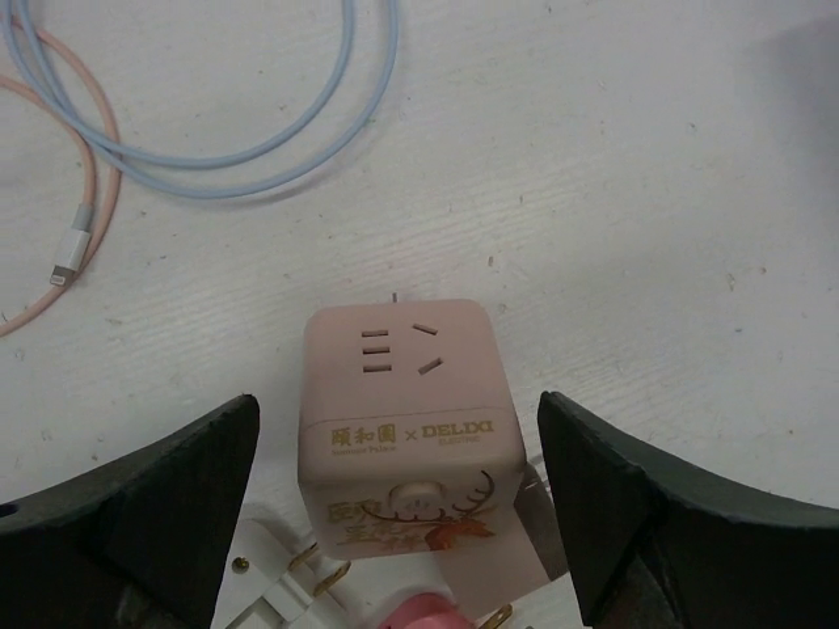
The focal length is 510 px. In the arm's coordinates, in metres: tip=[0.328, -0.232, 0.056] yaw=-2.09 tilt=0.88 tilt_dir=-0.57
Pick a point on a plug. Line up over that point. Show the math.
Plug: at (412, 461)
Going straight down, the gripper lands at: (399, 403)
Offset right in the image ≈ 0.002 m
Offset up in the image ≈ -0.009 m
Image right, in the arm's axes = (cos(yaw), sin(yaw)) = (cos(-2.09), sin(-2.09)) = (-0.496, -0.868)
Image up, in the arm's axes = (-sin(yaw), cos(yaw)) = (0.868, -0.496)
Move = offset right × image right + offset up × image up = 0.002 × (-0.496, -0.868) + (-0.009) × (0.868, -0.496) = (-0.009, 0.003) m
Goal = tip + move = (0.328, -0.232) + (-0.009, 0.003) = (0.319, -0.229) m
Length of the move = √((-0.009)² + 0.003²) = 0.009 m
Lined up already (within 0.02 m)? 0.009 < 0.02, so yes
